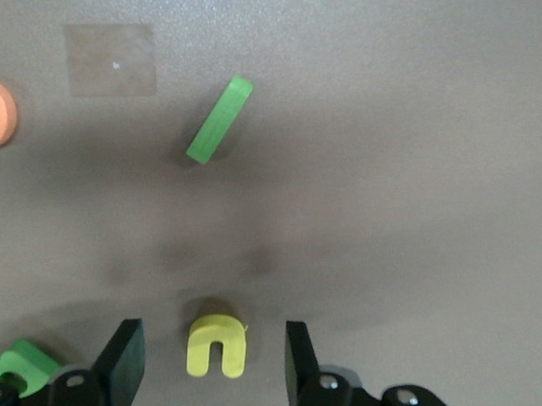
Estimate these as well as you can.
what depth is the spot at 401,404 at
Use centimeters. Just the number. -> 10.7
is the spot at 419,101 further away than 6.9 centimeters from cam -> Yes.
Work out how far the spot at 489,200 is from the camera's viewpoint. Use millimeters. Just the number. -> 171
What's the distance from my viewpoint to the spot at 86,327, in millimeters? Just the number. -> 170
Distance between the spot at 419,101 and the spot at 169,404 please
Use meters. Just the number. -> 0.161
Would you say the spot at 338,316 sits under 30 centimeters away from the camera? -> Yes.
